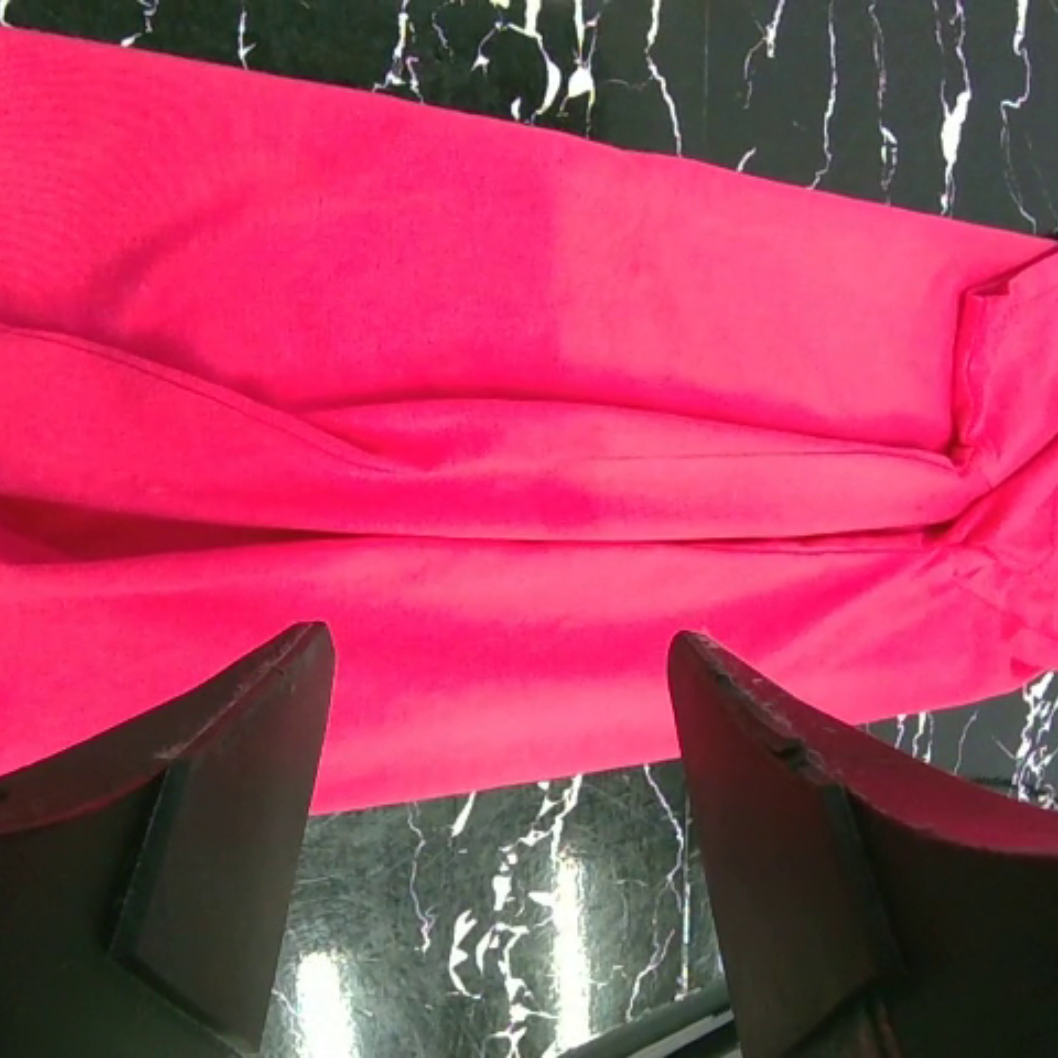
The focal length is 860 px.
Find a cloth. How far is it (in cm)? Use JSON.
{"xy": [206, 358], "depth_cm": 22.1}
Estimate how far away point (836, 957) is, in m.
0.075
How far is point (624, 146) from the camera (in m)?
0.273
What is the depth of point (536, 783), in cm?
31.1
